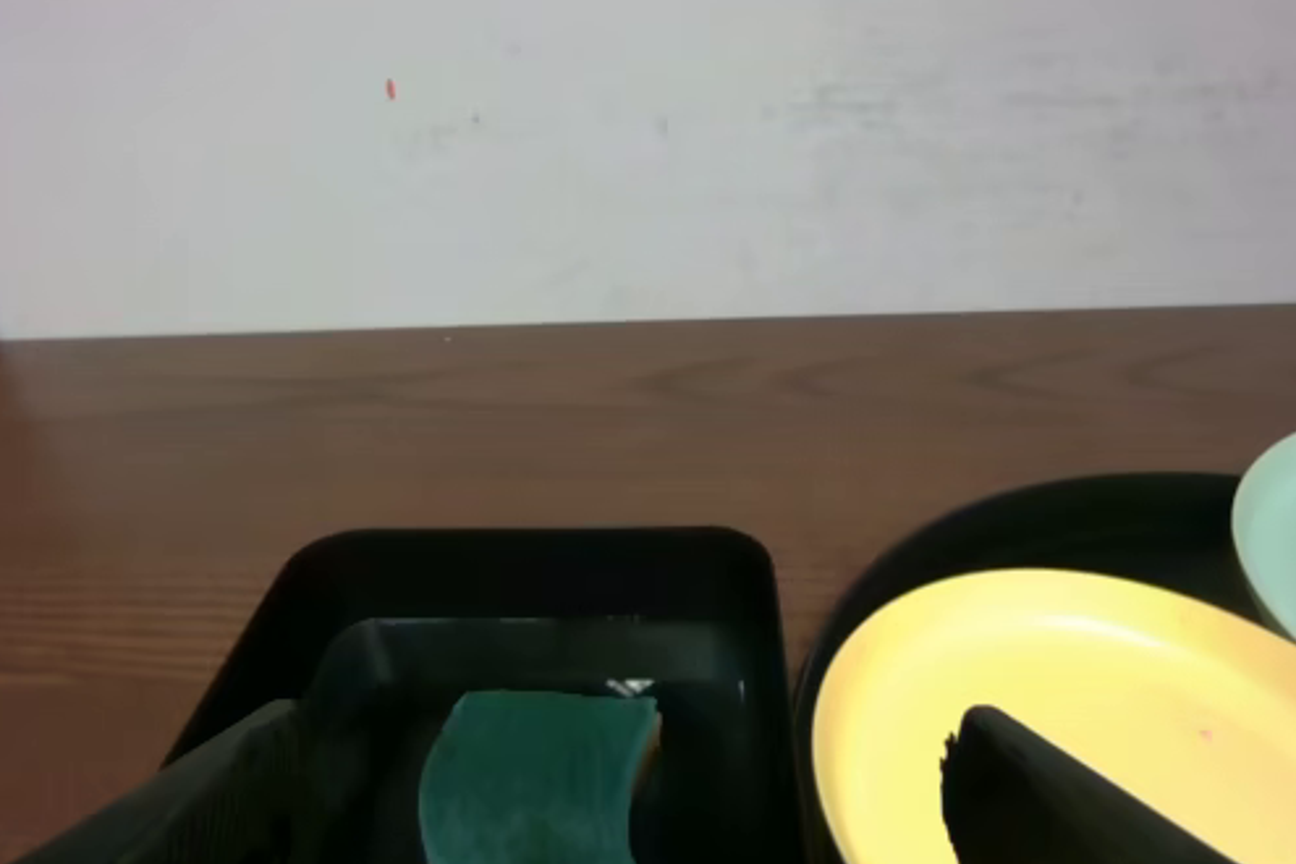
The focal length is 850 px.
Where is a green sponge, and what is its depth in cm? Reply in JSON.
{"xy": [530, 773], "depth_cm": 25.4}
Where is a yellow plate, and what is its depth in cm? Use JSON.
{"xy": [1210, 718], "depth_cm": 28.6}
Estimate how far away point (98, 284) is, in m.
0.620
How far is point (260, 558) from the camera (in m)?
0.402
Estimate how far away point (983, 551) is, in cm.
36.3
